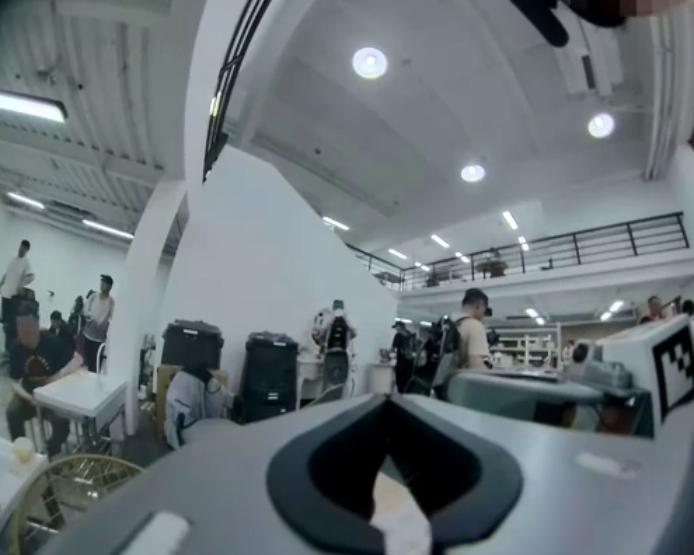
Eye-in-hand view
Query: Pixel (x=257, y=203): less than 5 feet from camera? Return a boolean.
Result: False
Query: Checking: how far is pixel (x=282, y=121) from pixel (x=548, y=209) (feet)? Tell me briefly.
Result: From pixel (x=282, y=121) to pixel (x=548, y=209) it is 26.8 feet.
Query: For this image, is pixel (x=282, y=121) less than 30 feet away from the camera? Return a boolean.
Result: True
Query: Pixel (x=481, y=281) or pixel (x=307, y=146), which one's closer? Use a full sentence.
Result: In this photo, of pixel (x=307, y=146) and pixel (x=481, y=281), the one closer to the camera is pixel (x=481, y=281).
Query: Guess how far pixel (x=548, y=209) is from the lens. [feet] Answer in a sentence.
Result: The distance between the camera and pixel (x=548, y=209) comes out to 15.2 feet.
